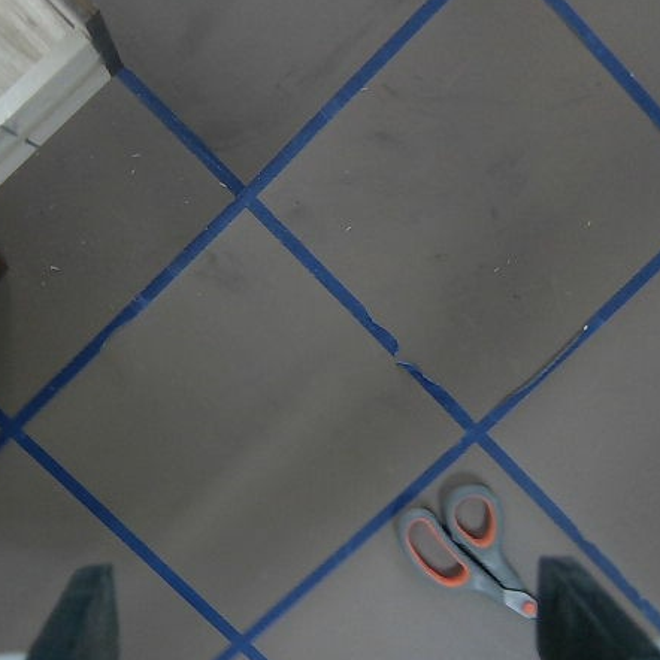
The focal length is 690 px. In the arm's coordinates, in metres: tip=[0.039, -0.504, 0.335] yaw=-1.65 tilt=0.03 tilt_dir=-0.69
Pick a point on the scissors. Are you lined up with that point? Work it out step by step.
Scissors: at (481, 568)
Where the gripper would land: (283, 370)
Gap right in the picture ≈ 0.146 m
Gap up in the picture ≈ -0.153 m
Picture right, in the arm's axes = (cos(yaw), sin(yaw)) = (cos(-1.65), sin(-1.65)) = (-0.079, -0.997)
Picture up, in the arm's axes = (-sin(yaw), cos(yaw)) = (0.997, -0.079)
Move = gap right × picture right + gap up × picture up = 0.146 × (-0.079, -0.997) + (-0.153) × (0.997, -0.079) = (-0.164, -0.133) m
New position = tip + move = (0.039, -0.504) + (-0.164, -0.133) = (-0.125, -0.637) m
Distance to move = √((-0.164)² + (-0.133)²) = 0.211 m
Lined up (within 0.02 m)? 0.211 ≥ 0.02, so no
